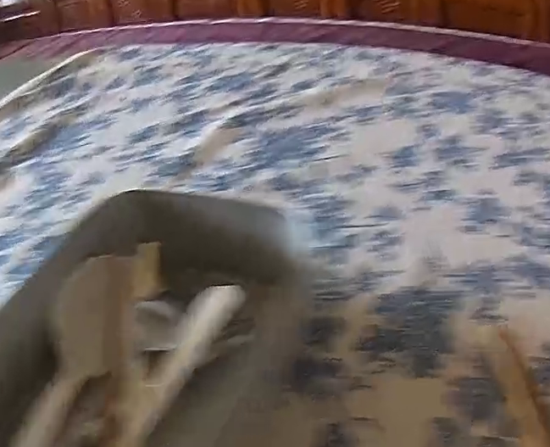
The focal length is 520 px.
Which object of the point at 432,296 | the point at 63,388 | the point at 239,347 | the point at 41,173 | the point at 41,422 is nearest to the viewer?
the point at 41,422

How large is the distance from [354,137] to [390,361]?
23.5 centimetres

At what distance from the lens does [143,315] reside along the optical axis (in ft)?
0.791

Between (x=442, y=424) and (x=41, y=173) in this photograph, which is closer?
(x=442, y=424)

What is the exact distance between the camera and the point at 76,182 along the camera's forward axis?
413 mm

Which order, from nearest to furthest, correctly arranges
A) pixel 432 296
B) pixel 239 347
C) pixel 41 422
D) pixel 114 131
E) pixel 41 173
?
pixel 41 422 → pixel 239 347 → pixel 432 296 → pixel 41 173 → pixel 114 131

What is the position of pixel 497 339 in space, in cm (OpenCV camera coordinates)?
(11.7, 5.4, 24.9)

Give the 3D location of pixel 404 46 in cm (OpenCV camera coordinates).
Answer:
(26.6, -36.2, 99.1)

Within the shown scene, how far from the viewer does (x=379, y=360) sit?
0.243m

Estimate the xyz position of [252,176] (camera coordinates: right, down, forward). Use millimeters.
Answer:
(-16, -34, 385)

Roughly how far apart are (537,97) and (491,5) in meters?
0.722

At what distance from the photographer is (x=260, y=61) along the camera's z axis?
62.1cm

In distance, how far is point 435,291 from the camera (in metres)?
0.281

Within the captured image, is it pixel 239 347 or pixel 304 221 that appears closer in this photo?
pixel 239 347

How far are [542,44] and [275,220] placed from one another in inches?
42.87

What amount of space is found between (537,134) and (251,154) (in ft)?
0.869

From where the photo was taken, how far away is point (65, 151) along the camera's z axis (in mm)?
469

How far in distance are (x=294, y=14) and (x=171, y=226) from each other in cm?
113.6

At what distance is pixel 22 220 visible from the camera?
0.376 m

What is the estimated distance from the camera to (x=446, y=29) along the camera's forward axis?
1110 millimetres

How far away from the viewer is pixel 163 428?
0.217m

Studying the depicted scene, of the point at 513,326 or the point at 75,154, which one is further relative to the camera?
the point at 75,154

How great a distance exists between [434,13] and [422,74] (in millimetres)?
719
